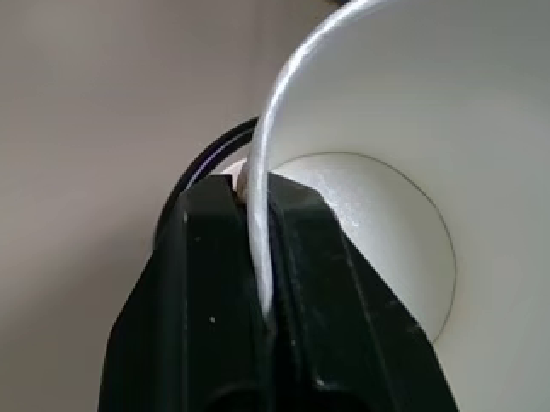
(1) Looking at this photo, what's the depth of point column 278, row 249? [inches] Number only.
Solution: 2.8
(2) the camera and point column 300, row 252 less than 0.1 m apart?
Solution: Yes.
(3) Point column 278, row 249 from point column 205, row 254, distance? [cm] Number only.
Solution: 0.8
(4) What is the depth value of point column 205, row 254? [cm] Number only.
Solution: 6.8
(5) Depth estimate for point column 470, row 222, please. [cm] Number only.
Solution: 14.1
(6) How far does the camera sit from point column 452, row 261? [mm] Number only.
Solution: 147
